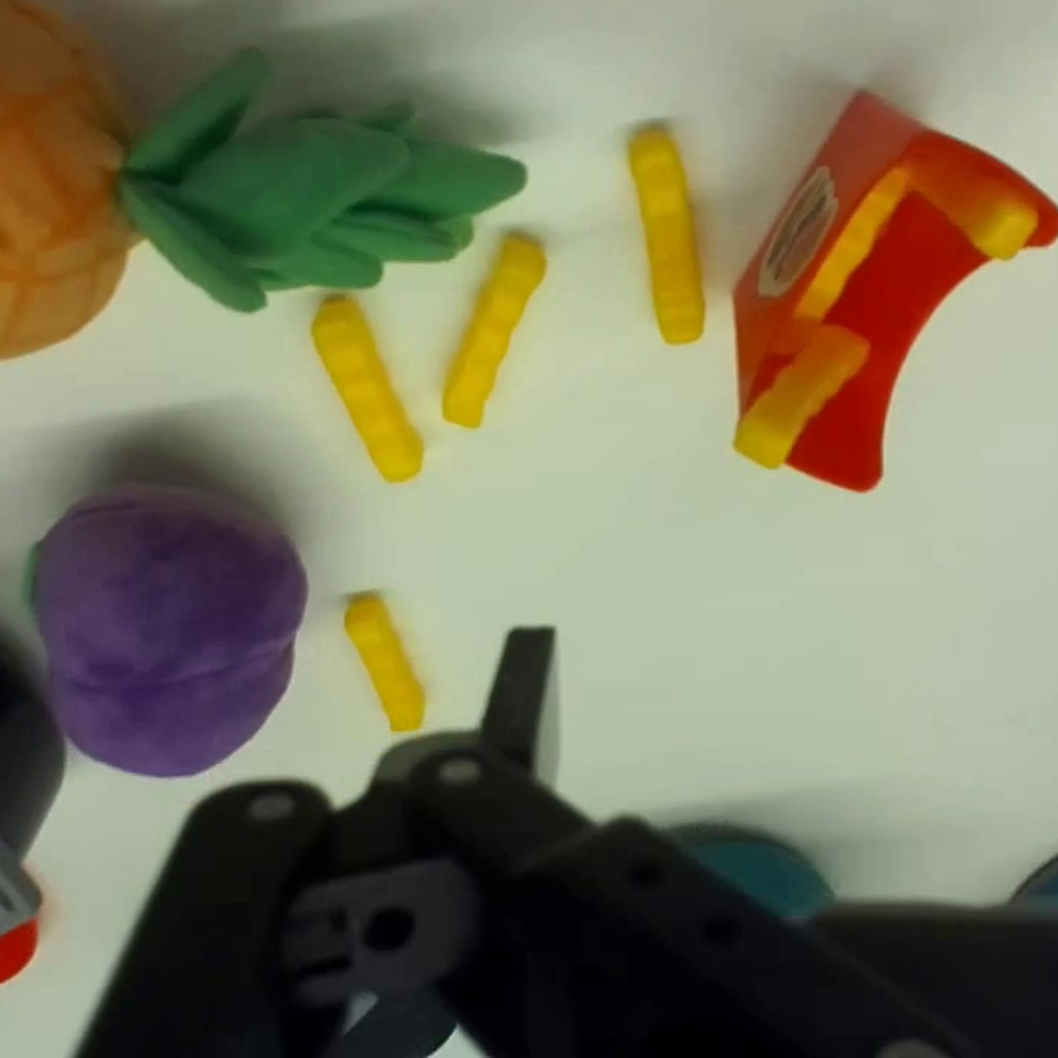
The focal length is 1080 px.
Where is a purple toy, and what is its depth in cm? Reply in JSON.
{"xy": [166, 582], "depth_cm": 26.5}
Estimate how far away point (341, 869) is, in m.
0.110
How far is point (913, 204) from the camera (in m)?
0.224
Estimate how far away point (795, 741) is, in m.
0.398
